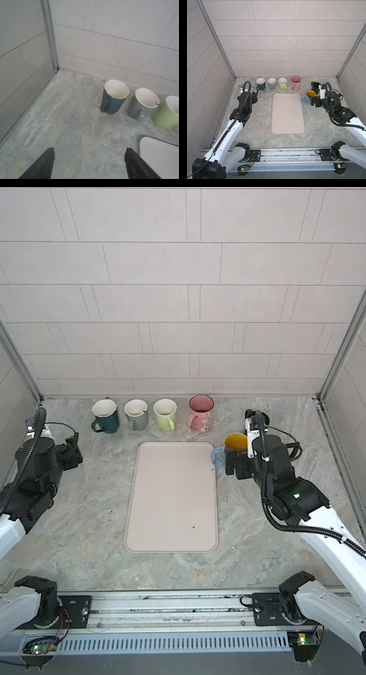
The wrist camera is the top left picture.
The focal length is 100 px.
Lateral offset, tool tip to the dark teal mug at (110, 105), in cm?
Right 7.9 centimeters

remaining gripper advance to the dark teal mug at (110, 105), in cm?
Around 23.5 centimeters

